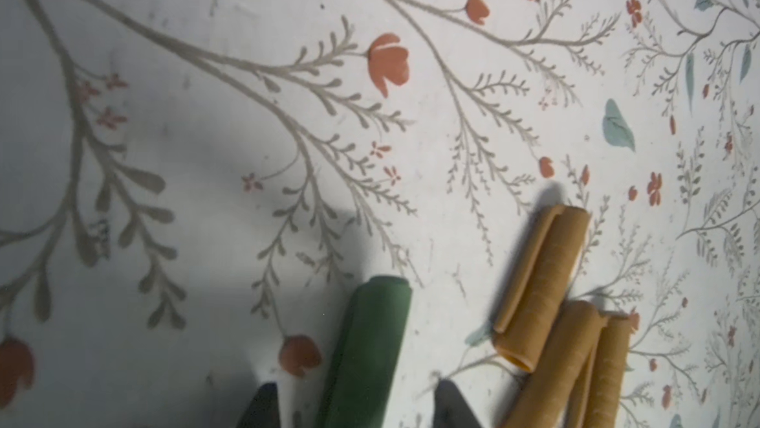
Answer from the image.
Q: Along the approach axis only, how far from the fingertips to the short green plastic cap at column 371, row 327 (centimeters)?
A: Looks like 1.2 centimeters.
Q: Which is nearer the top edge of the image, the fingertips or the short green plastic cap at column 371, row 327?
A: The short green plastic cap at column 371, row 327 is closer to the top edge than the fingertips.
